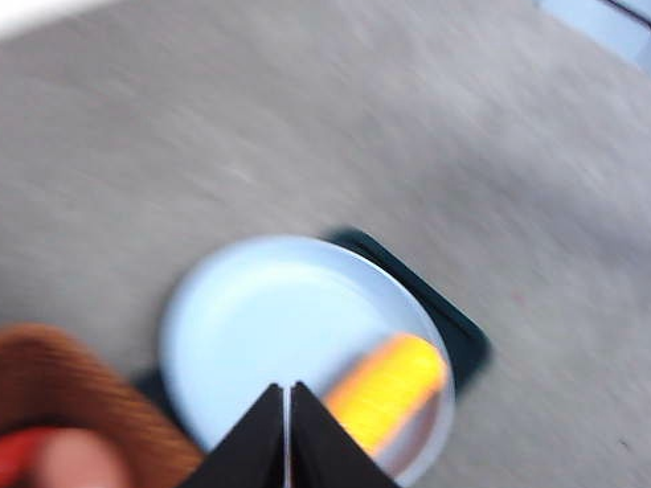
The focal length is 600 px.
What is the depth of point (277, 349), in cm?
44.9
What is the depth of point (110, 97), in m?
0.586
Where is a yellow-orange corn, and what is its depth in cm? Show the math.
Position in the image: (402, 373)
Edges: (361, 360), (413, 411)
Span in the image = √((413 - 361)² + (411 - 360)²) = 73 px
True span ≈ 4.8 cm
Distance = focal length × true span / span in the image = 600 × 4.8 / 73 = 39.5 cm
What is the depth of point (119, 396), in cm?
34.4
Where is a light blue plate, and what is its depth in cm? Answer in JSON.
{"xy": [285, 310], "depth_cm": 46.9}
